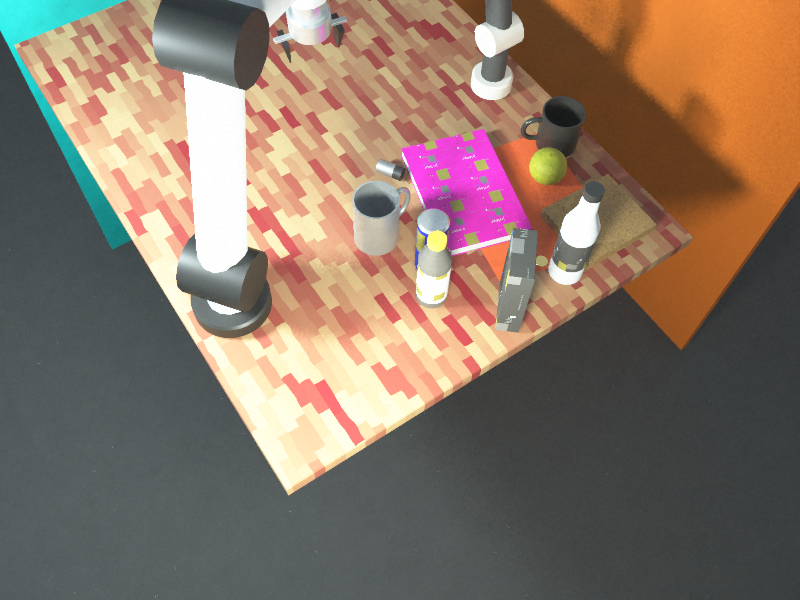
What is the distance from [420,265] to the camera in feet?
4.304

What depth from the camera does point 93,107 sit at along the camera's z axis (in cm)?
161.5

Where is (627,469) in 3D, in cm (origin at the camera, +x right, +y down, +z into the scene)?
(56.6, 42.2, 204.9)

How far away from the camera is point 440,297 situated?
4.520 ft

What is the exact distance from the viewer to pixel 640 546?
1.955 m

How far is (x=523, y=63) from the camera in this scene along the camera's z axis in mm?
2195

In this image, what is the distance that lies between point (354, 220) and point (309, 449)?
39.5 centimetres

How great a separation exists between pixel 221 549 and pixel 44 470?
0.490m

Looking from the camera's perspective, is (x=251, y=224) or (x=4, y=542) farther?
(x=4, y=542)

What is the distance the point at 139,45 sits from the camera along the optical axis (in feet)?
5.586

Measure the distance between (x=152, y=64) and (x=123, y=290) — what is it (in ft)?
2.614

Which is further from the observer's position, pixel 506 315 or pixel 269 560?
pixel 269 560

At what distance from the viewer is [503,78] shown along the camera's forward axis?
64.12 inches

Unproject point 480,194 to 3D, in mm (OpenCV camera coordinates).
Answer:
(147, -192, 1501)

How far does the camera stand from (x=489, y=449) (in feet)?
6.785

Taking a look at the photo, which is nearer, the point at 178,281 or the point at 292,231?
the point at 178,281

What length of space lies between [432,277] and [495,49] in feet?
1.610
